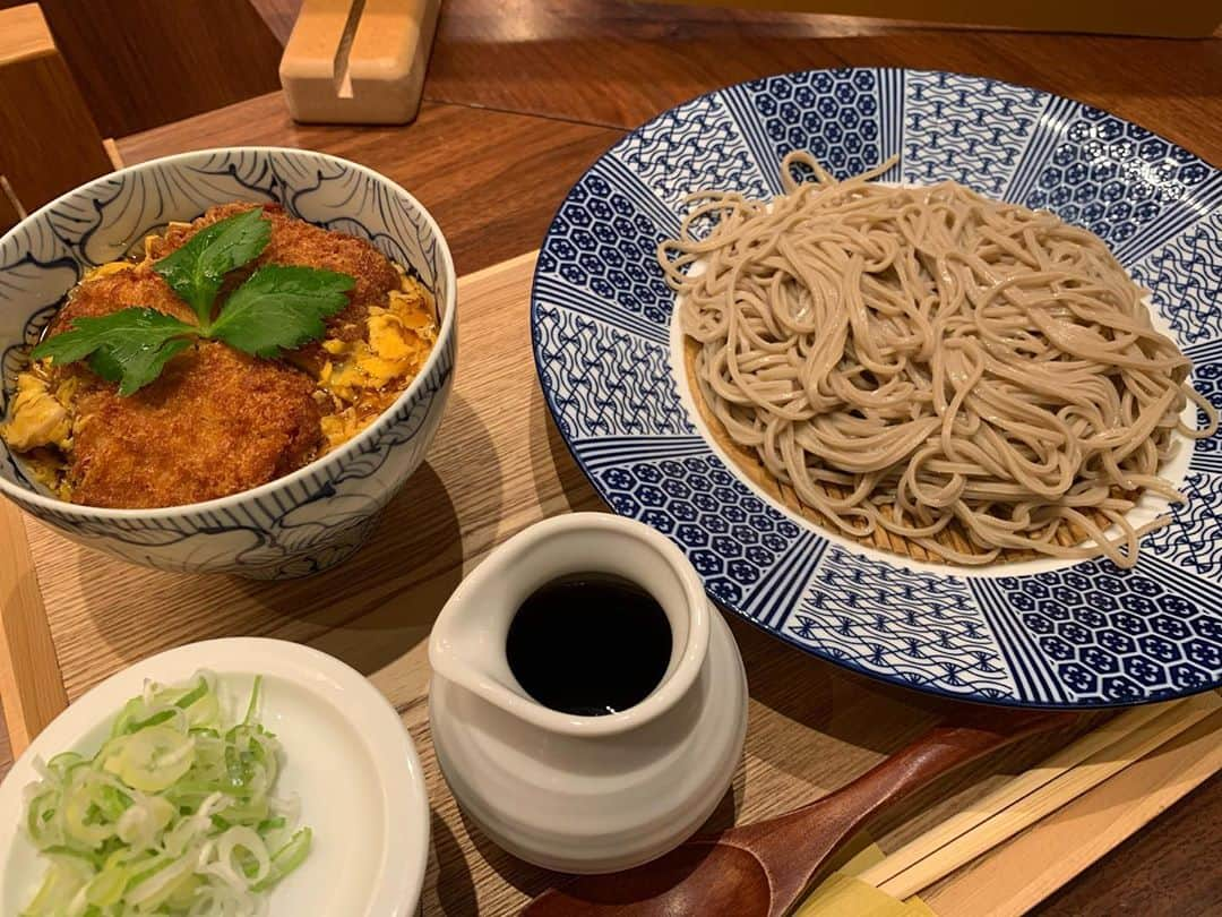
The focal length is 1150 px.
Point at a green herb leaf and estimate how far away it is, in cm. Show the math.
Position in the image: (121, 345)
Edge pixels: (31, 351), (198, 333)
Size in pixels = √((198 − 31)² + (351 − 333)²) = 168 px
True size ≈ 5.0 cm
Distance = focal length × true size / size in pixels = 1150 × 5.0 / 168 = 34.2 cm
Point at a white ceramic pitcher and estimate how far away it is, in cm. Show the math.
Position in the image: (570, 753)
Edge pixels: (551, 519), (614, 868)
Size in pixels = √((614 − 551)² + (868 − 519)²) = 355 px
True size ≈ 9.1 cm
Distance = focal length × true size / size in pixels = 1150 × 9.1 / 355 = 29.5 cm
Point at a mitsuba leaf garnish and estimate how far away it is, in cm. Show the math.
Position in the image: (199, 284)
Edge pixels: (33, 357), (346, 274)
Size in pixels = √((346 − 33)² + (357 − 274)²) = 324 px
True size ≈ 9.8 cm
Distance = focal length × true size / size in pixels = 1150 × 9.8 / 324 = 34.8 cm
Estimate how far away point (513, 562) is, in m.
0.30
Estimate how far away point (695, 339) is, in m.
0.49
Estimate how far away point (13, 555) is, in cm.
40.4
